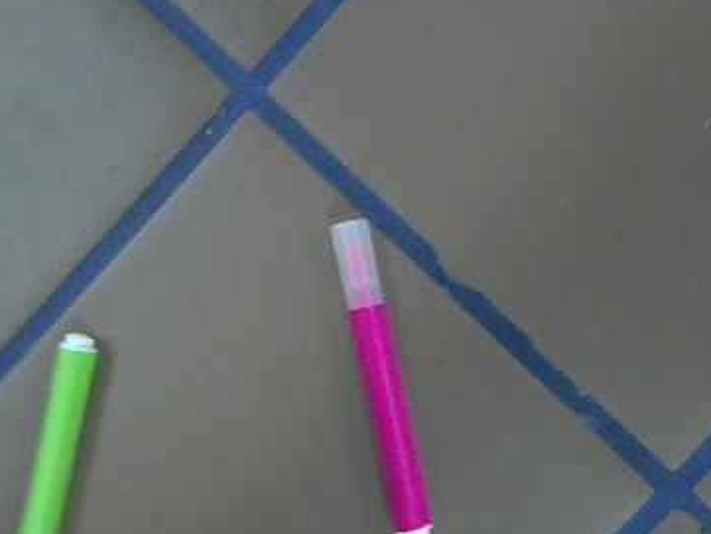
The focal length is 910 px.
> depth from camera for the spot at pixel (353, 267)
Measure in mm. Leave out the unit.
367
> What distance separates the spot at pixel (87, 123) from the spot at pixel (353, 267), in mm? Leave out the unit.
131
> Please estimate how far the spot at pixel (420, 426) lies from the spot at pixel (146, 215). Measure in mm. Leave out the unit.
145
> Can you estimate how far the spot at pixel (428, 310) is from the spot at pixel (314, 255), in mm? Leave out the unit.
53
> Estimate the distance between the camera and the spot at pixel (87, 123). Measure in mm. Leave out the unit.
394
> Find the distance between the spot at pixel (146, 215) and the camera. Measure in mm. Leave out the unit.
389
